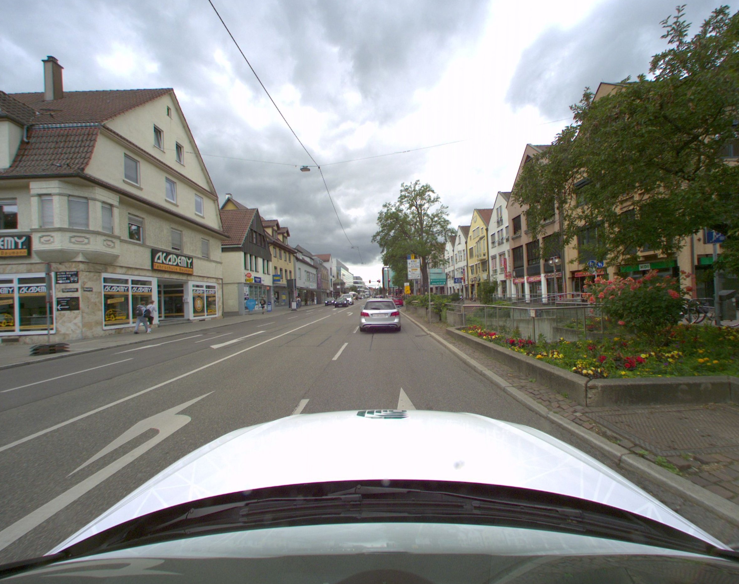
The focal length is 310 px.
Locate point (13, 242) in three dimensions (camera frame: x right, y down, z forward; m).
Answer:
(-15.78, -2.17, 14.01)

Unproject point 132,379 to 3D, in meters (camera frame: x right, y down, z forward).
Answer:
(-4.69, 1.72, 6.18)

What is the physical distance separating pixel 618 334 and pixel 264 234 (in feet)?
117

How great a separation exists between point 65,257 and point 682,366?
807 inches

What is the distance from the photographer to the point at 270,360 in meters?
7.74

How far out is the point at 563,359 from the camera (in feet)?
16.9

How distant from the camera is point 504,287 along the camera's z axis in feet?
161

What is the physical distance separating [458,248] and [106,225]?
5941cm

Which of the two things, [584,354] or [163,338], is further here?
[163,338]

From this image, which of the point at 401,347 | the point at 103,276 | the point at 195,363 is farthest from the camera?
the point at 103,276

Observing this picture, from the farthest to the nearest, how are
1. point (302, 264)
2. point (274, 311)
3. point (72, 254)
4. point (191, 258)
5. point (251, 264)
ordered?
point (302, 264) > point (274, 311) > point (251, 264) > point (191, 258) > point (72, 254)

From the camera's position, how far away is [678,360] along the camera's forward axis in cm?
490

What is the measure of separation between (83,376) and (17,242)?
12.2 m

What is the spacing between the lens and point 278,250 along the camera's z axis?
4285 centimetres

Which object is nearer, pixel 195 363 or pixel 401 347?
pixel 195 363

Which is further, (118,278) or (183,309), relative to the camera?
(183,309)

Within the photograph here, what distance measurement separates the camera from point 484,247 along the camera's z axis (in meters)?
50.2

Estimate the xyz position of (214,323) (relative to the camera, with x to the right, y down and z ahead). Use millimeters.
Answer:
(-10948, 2180, 21918)

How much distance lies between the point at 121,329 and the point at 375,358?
15.4 meters

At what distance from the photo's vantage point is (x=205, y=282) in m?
24.1

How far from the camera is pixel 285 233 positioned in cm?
4547

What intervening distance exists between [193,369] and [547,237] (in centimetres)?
796

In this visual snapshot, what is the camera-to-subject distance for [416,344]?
32.0ft
